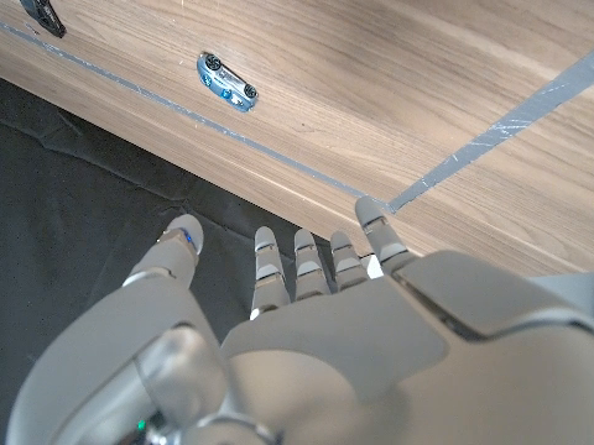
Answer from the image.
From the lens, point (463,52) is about 19.7 centimeters away.
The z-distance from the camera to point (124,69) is 38.5 centimeters.
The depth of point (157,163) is 69.6 centimeters.
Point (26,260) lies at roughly 59.0 centimeters from the camera.
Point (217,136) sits 44.6 centimeters from the camera.
